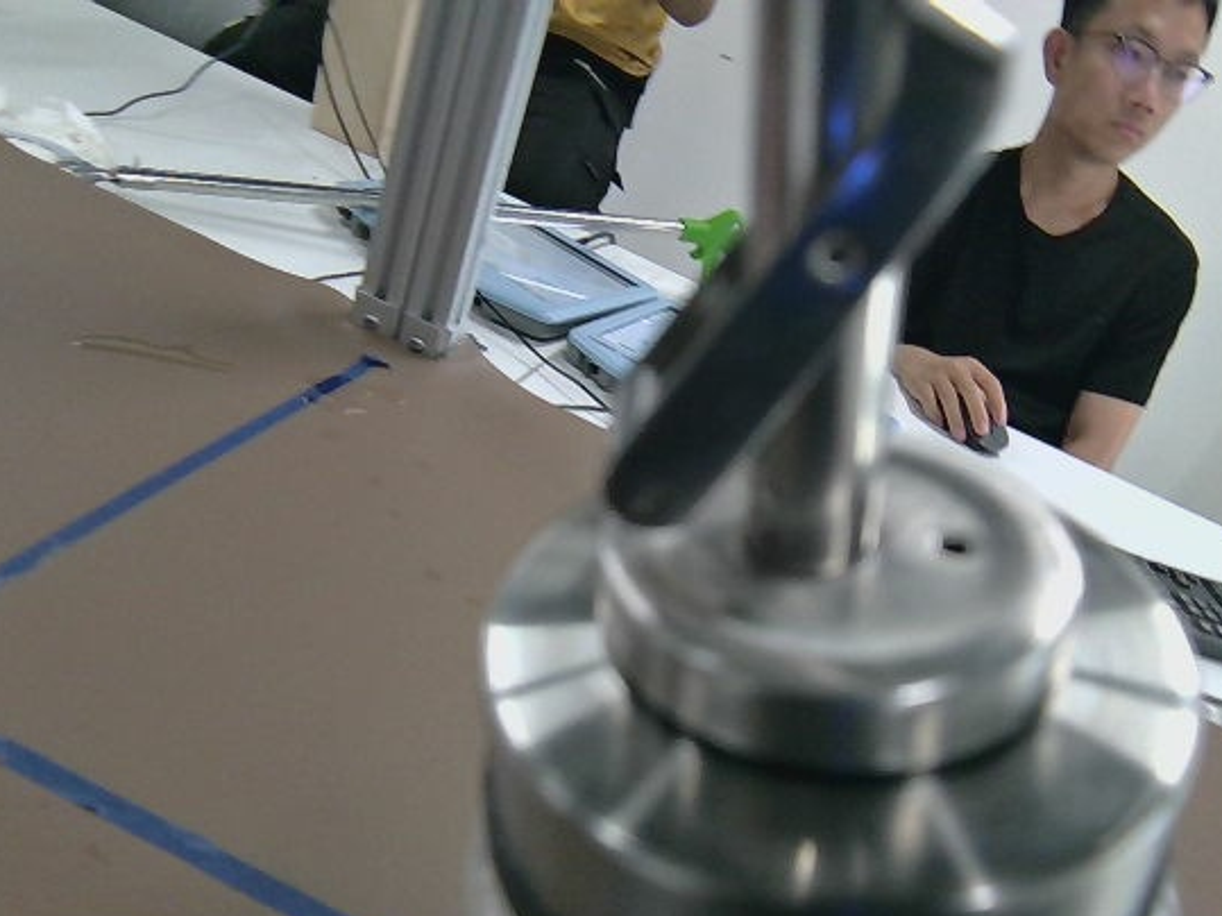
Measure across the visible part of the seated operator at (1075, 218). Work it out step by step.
True size ≈ 30.4 cm
Opposite edges: (968, 198), (1190, 241)
Apparent size = √((1190 - 968)² + (241 - 198)²) = 226 px
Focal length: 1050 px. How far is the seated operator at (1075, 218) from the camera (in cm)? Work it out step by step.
Distance = focal length · true size / apparent size = 1050 · 30.4 / 226 = 141.2 cm
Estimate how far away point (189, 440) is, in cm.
51.3
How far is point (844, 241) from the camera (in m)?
0.11
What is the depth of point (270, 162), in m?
1.14
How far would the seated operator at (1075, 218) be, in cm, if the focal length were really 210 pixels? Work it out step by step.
Distance = focal length · true size / apparent size = 210 · 30.4 / 226 = 28.2 cm
